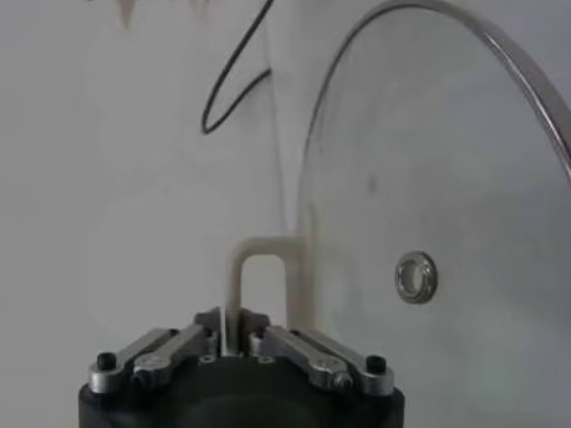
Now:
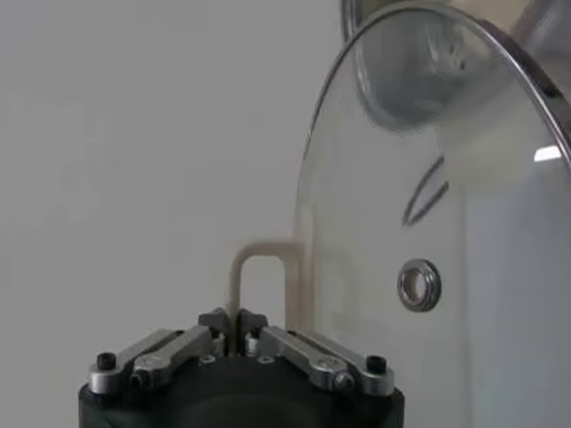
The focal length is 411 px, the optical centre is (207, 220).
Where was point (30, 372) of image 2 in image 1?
out of view
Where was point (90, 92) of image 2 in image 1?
out of view
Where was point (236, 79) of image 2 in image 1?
[56, 21]
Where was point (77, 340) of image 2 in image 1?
out of view
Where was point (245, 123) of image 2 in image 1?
[67, 61]
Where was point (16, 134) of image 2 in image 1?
out of view
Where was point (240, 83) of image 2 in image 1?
[60, 25]
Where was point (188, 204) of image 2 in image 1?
[16, 137]
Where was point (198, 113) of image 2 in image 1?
[21, 54]
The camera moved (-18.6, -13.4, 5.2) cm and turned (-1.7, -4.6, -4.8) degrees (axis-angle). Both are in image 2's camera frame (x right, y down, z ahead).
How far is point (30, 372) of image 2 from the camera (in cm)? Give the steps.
Match in image 1: out of view, so can't triangulate
Estimated depth ≈ 53.3 cm
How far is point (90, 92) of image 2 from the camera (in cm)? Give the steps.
Match in image 1: out of view, so can't triangulate
Estimated depth ≈ 54.1 cm
